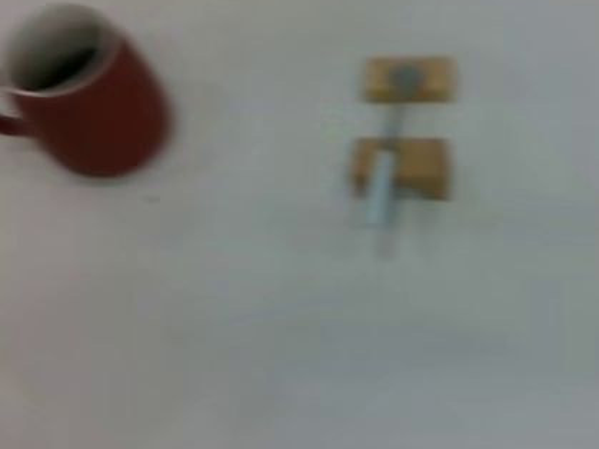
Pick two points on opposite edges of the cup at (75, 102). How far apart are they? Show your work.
Real size ≈ 8.8 cm
Edges: (35, 140), (135, 48)
Apparent size = √((135 − 35)² + (140 − 48)²) = 136 px
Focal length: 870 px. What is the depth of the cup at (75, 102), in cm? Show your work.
Depth = focal length × real size / apparent size = 870 × 8.8 / 136 = 56.3 cm
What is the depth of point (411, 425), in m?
0.494
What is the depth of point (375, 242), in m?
0.556
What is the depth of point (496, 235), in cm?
54.9
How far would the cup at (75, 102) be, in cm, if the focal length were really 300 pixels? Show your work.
Depth = focal length × real size / apparent size = 300 × 8.8 / 136 = 19.4 cm
